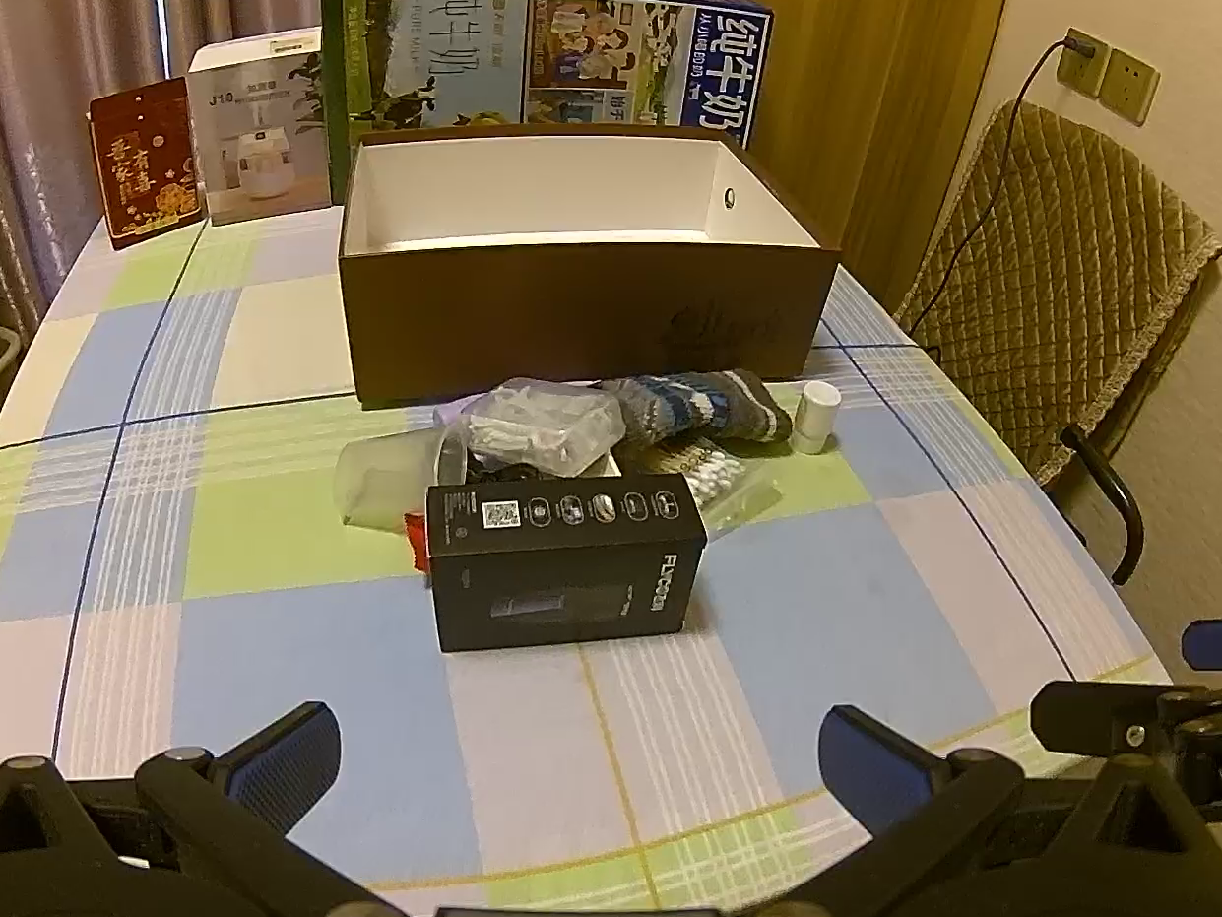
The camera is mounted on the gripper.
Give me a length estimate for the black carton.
It measures roughly 12.5 centimeters.
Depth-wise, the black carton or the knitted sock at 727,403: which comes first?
The black carton is closer.
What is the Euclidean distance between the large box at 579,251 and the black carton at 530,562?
Somewhere around 22.0 centimeters.
